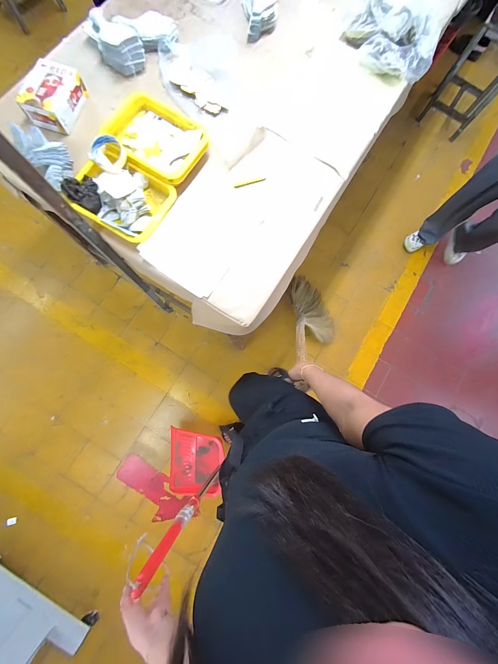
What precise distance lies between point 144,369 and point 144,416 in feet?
0.803

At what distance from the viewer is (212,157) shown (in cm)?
75.5

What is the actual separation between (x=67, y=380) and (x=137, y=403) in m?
0.402

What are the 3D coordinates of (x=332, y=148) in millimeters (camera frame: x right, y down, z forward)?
(266, -585, 807)

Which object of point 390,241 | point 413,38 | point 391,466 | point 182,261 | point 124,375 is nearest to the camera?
point 391,466

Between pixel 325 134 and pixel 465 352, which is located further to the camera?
pixel 465 352

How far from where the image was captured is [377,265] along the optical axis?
1.511 m

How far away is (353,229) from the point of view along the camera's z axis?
5.110 ft

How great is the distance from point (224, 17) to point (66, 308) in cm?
141.9

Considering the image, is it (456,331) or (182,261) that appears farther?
(456,331)

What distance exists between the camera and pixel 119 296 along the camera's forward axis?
144.6cm

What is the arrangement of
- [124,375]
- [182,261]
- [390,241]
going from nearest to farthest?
[182,261] < [124,375] < [390,241]

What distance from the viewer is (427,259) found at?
1534 millimetres

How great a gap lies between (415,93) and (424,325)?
1572 millimetres

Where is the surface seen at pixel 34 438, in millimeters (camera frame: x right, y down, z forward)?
(-1098, 544, 1298)

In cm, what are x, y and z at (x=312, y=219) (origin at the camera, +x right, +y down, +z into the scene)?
(18.9, -33.1, 75.0)

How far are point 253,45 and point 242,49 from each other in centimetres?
4.1

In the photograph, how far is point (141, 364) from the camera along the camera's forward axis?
139.8cm

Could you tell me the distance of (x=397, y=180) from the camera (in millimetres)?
1627

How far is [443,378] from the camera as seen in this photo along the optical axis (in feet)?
4.747

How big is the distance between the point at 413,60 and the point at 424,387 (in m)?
1.356

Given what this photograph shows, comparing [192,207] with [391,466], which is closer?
[391,466]

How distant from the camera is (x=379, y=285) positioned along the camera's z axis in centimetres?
151.2
